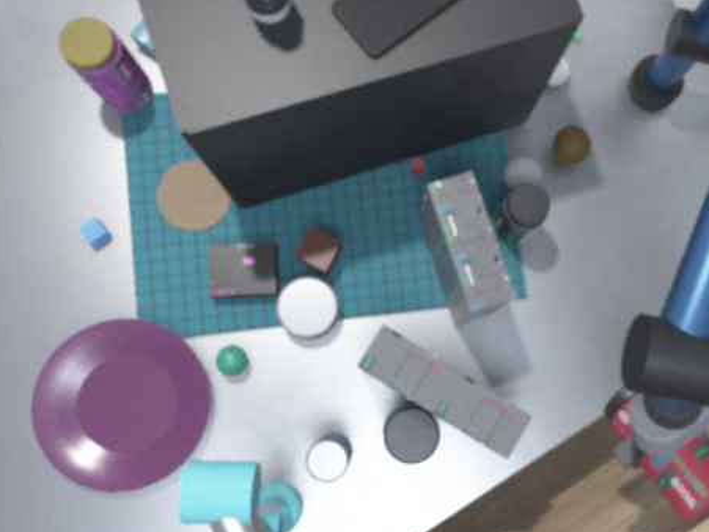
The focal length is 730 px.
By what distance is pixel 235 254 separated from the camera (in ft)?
3.44

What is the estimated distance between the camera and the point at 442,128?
1.00 meters

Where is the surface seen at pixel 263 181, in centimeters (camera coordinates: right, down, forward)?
(-11.6, -11.0, 99.2)

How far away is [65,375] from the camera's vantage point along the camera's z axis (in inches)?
41.20

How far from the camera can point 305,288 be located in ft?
3.38

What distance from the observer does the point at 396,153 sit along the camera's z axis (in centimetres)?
104.6

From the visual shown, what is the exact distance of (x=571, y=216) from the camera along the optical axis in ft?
3.51

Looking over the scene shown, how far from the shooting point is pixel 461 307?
3.012ft

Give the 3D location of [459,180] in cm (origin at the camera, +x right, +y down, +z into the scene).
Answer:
(12.8, -10.4, 88.3)

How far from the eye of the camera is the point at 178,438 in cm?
102.7
